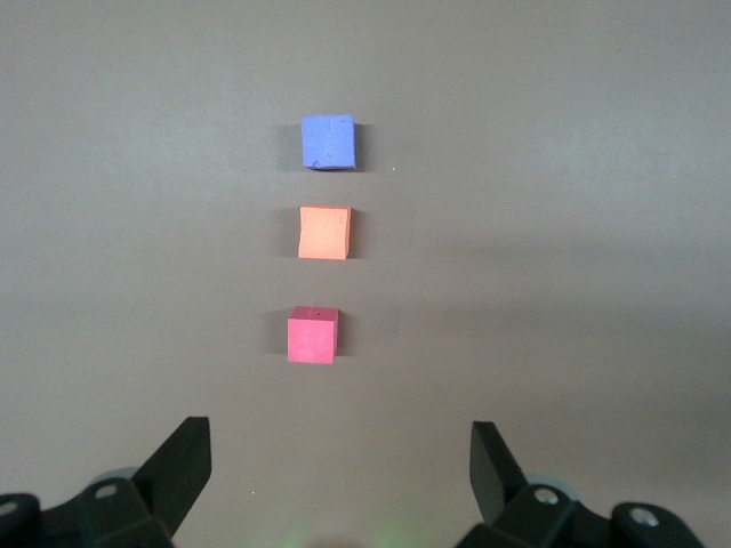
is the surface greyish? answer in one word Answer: yes
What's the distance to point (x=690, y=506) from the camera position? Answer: Depth: 68.4 centimetres.
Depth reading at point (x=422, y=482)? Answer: Somewhere near 67.8 centimetres.
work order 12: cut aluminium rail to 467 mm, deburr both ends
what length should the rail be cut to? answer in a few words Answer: 467 mm
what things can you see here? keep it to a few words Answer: three coloured cubes and black gripper fingers
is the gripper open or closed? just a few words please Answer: it's open
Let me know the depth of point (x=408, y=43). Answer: 55.9 centimetres, roughly.
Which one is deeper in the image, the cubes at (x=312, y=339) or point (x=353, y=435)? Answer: Farther: point (x=353, y=435)
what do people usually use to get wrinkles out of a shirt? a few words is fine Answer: a clothes iron
